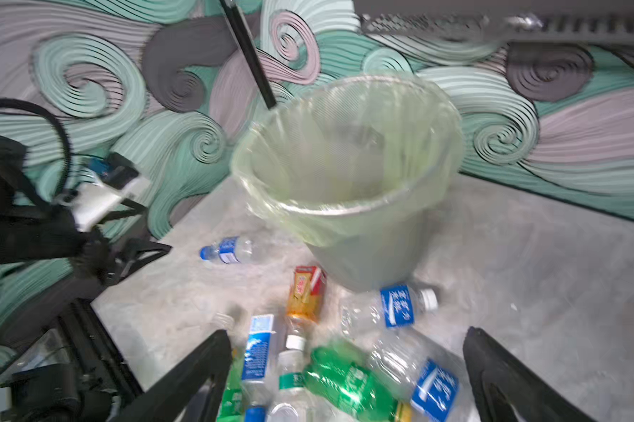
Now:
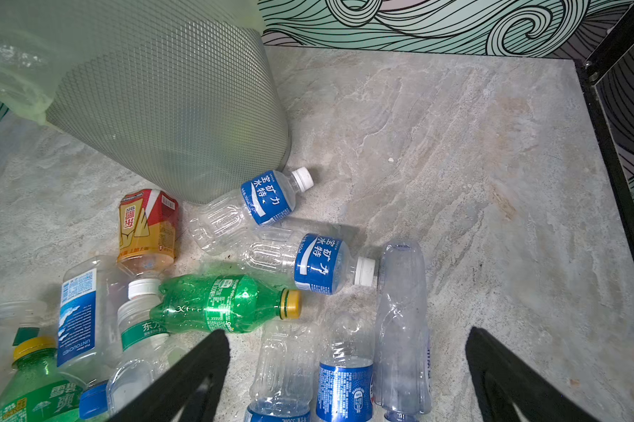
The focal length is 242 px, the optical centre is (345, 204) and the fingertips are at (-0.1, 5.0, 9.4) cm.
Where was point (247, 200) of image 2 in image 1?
[384, 307]
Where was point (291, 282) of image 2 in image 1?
[407, 398]
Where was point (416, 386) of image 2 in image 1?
out of view
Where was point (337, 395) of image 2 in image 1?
out of view
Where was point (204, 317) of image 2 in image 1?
[339, 395]
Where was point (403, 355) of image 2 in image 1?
out of view
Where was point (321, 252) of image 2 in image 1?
[441, 386]
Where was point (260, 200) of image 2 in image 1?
[394, 311]
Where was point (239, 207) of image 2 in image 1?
[377, 310]
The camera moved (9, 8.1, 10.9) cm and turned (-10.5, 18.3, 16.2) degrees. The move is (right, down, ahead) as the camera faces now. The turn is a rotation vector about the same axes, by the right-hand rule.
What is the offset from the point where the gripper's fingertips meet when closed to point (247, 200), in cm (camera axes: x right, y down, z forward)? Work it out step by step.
In image 1: (384, 307)
Lens distortion: small
Without the rotation = (384, 307) rotated by (10.5, -18.3, -16.2) degrees = (326, 254)
Shift in x = 326 − 247 = 79 px
Pixels from centre = 326 − 345 = -19 px
Depth = (focal length × move right − pixels from centre × move ahead) / shift = (242 × 9 − (-19) × 10.9) / 79 = (2178 − (-207.1)) / 79 = 2385.1 / 79 = 30.2 cm
Right of the camera = (x − centre x) × depth / focal length = (247 − 345) × 30.2 / 242 = -12.2 cm
Down from the camera = (y − centre y) × depth / focal length = (200 − 204) × 30.2 / 242 = -0.5 cm
From the fingertips = (right, down, depth) − fingertips = (-12.2, -0.5, 30.2) − (-0.1, 5.0, 9.4) = (-12.1, -5.5, 20.8) cm
Is that point where the fingertips would close? no
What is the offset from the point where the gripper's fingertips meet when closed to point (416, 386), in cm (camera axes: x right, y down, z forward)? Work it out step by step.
In image 1: out of view, so can't triangulate
Depth by eye ≈ 22.5 cm
Right of the camera ≈ 6.6 cm
Down from the camera ≈ 15.9 cm
From the fingertips = (right, down, depth) − fingertips = (6.6, 15.9, 22.5) − (-0.1, 5.0, 9.4) = (6.7, 10.9, 13.1) cm
Is that point where the fingertips would close? no
